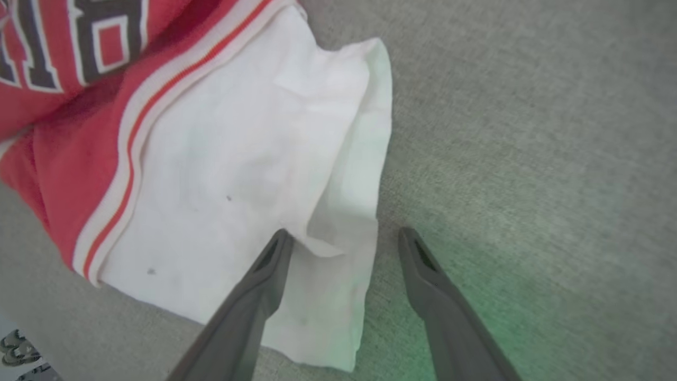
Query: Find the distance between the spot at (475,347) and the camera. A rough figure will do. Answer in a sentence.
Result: The spot at (475,347) is at a depth of 6 cm.
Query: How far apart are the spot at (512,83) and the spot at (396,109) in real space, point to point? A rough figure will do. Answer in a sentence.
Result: A string stretched from the spot at (512,83) to the spot at (396,109) would measure 5 cm.
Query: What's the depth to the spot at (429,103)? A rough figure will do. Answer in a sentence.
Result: The spot at (429,103) has a depth from the camera of 11 cm.
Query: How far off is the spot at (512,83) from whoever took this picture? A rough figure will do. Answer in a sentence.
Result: The spot at (512,83) appears at a camera distance of 11 cm.
